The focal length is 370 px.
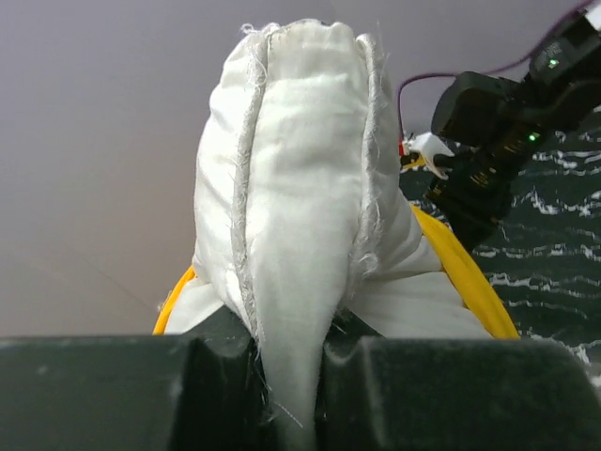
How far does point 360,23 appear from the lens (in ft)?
2.863

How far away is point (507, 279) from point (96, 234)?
66.8 centimetres

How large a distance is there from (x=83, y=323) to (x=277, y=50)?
23.88 inches

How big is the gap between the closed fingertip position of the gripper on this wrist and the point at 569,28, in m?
0.360

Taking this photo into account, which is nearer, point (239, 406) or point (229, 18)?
point (239, 406)

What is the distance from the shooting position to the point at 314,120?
0.092 m

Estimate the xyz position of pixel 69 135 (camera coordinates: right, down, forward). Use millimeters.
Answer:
(-342, -140, 554)

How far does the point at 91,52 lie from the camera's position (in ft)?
1.854

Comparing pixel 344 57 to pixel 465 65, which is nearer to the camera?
pixel 344 57

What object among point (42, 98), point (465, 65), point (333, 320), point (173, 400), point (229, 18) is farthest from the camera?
point (465, 65)

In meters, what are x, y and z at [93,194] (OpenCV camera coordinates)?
(-0.316, -0.053, 0.576)

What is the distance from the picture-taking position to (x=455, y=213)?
18.94 inches

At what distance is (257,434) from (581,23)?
0.417 metres

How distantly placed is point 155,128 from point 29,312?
1.130 ft

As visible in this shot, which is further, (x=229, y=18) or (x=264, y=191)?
(x=229, y=18)

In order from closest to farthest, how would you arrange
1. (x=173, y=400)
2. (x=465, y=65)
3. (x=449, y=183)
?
1. (x=173, y=400)
2. (x=449, y=183)
3. (x=465, y=65)

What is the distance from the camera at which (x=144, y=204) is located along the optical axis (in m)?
0.626

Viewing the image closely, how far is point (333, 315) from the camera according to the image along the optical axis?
0.265 feet

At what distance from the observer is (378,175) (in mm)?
96

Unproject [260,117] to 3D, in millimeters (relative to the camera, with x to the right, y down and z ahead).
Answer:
(-8, -28, 94)

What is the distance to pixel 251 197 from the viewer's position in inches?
3.53

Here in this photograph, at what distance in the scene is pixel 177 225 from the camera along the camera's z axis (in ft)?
2.179

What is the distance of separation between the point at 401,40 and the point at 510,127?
0.566m

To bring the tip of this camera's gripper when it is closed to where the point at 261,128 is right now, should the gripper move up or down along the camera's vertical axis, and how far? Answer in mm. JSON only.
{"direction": "up", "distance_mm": 44}

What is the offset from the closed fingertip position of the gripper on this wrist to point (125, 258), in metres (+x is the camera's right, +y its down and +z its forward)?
(-0.278, 0.033, 0.460)

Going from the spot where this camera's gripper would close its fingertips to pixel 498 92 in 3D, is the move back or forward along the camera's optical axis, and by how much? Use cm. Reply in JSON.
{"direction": "forward", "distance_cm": 22.5}

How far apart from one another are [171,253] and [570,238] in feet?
2.181
